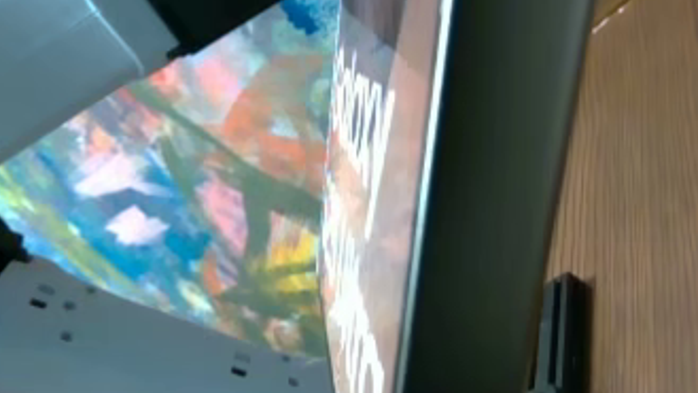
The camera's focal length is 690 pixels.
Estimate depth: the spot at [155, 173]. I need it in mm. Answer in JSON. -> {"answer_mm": 1171}
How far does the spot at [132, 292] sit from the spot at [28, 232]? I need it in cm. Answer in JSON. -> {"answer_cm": 24.3}
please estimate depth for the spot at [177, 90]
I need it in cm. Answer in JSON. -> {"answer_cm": 102.3}
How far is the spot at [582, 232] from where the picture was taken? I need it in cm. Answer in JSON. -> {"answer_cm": 58.0}
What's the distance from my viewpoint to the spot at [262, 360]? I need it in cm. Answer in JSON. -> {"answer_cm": 35.8}
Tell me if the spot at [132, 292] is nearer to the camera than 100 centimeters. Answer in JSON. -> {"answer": false}
